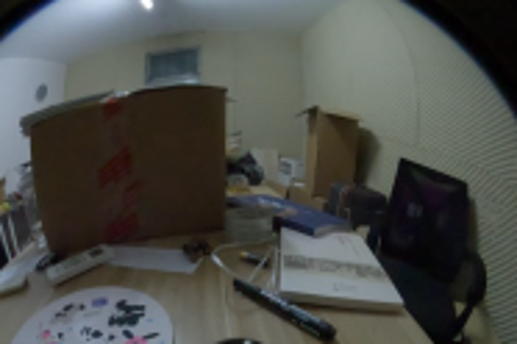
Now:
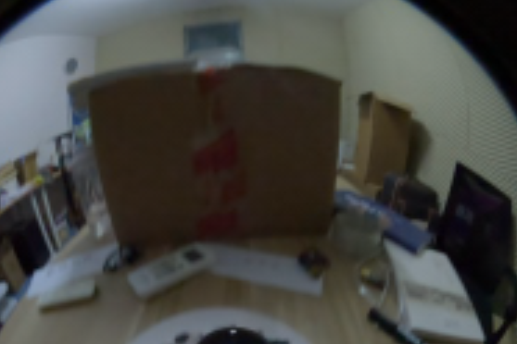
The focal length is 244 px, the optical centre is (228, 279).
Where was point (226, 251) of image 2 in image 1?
[127, 249]
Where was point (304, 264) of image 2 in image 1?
[187, 253]
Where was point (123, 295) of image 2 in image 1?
[42, 284]
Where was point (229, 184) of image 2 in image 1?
[127, 192]
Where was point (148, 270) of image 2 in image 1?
[62, 264]
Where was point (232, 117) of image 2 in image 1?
[126, 136]
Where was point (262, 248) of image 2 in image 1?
[158, 244]
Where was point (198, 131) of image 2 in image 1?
[102, 151]
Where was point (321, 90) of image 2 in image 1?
[202, 99]
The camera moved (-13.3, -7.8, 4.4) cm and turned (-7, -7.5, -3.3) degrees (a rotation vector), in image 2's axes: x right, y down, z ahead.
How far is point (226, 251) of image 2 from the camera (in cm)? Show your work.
In image 1: (127, 249)
Lens distortion: too large to triangulate
Depth by eye ≈ 42.4 cm
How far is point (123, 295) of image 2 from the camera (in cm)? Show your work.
In image 1: (42, 284)
Lens distortion: too large to triangulate
Depth by eye ≈ 34.4 cm
